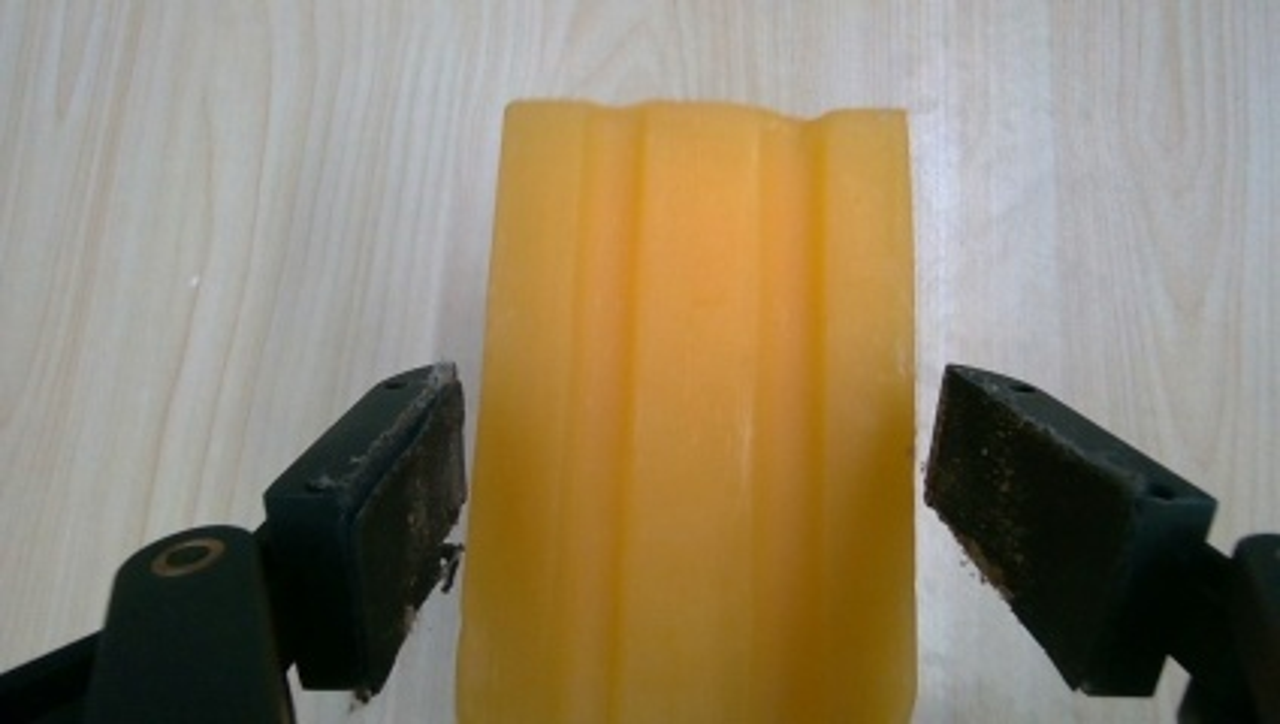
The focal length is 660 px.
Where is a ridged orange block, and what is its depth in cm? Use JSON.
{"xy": [689, 571], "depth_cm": 10.1}
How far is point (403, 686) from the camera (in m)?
0.182
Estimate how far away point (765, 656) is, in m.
0.099
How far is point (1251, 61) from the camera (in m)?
0.200
